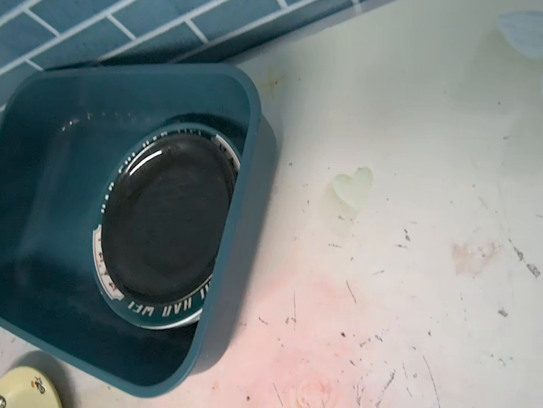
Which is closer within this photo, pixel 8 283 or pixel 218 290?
pixel 218 290

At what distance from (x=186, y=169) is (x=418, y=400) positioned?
0.854 feet

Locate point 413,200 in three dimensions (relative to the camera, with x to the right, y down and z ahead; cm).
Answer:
(10.8, -0.1, 29.4)

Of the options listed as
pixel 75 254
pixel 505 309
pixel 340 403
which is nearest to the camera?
pixel 505 309

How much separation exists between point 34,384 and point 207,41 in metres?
0.398

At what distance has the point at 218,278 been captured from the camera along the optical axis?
0.877ft

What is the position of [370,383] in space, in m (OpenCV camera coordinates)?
(0.071, 0.122, 0.270)

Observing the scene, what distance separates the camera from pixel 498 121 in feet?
0.934

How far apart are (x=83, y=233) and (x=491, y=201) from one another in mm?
409

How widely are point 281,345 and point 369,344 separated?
71 millimetres

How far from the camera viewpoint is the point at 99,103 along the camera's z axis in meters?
0.445

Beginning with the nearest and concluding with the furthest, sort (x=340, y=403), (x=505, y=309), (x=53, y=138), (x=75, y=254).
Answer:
(x=505, y=309)
(x=340, y=403)
(x=75, y=254)
(x=53, y=138)

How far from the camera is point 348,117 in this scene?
337 mm

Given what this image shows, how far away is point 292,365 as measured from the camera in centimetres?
29.8

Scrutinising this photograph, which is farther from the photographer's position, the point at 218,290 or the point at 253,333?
the point at 253,333

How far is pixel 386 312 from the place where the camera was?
279 mm

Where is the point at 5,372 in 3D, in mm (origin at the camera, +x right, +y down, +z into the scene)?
(-320, 189, 441)

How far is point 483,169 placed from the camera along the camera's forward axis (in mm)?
280

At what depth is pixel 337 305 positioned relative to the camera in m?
0.296

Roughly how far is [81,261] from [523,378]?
423 millimetres

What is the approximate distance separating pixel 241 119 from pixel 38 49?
24.2 centimetres

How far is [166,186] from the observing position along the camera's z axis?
371 mm

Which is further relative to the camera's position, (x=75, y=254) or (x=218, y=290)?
(x=75, y=254)
